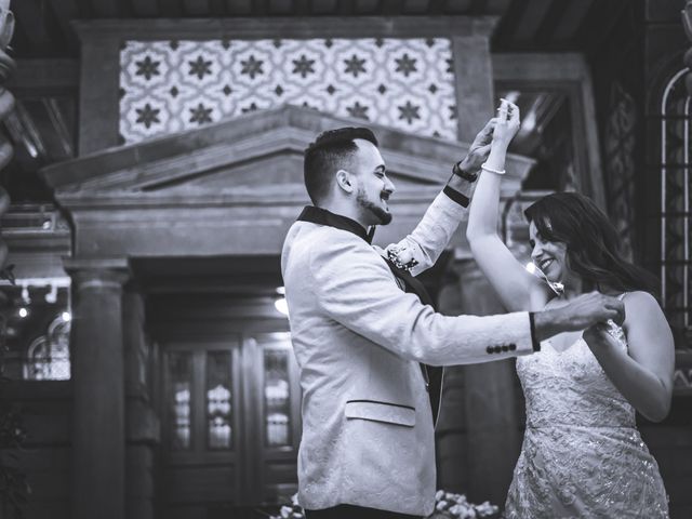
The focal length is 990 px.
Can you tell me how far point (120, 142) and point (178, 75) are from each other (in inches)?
38.5

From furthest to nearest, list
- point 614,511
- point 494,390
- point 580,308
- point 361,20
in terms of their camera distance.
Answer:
1. point 361,20
2. point 494,390
3. point 614,511
4. point 580,308

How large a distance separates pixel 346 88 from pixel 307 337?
7.71m

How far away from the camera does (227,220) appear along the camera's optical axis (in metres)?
9.34

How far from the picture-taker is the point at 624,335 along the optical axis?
333 cm

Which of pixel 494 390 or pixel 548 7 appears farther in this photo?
pixel 548 7

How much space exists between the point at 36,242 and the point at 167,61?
23.0 ft

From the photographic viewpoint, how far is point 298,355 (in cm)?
318

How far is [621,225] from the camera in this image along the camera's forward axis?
427 inches

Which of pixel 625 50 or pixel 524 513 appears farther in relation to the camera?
pixel 625 50

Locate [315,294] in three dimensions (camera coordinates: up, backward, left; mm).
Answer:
(-109, -3076, 96)

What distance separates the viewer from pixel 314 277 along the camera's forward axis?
307 cm

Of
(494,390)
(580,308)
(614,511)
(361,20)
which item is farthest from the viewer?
(361,20)

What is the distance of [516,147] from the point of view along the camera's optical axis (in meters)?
17.5

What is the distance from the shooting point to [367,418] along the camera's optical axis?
2932 millimetres

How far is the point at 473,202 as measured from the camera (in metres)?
3.55

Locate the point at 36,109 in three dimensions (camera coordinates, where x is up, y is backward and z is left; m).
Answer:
(2.22, -14.70, 4.59)

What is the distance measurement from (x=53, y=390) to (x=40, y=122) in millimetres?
6595

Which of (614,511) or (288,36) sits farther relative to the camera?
(288,36)

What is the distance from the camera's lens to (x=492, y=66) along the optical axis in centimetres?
1148

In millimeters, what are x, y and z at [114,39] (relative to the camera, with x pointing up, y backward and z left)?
(2351, -10594, 2478)

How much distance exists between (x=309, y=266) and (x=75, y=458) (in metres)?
6.28

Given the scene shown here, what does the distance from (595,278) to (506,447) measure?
5.93 meters
